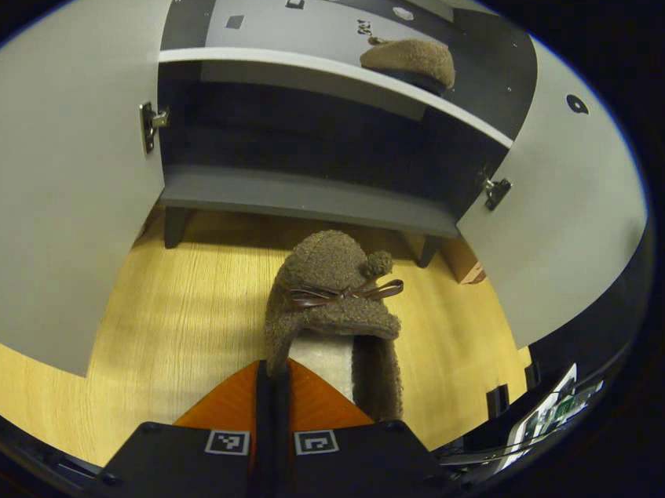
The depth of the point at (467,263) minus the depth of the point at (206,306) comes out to 8.0 inches.
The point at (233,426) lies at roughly 2.6 inches from the camera.
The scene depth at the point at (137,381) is 8.1 inches.
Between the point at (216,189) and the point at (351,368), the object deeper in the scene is the point at (216,189).
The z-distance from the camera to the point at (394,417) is 4.6 inches.
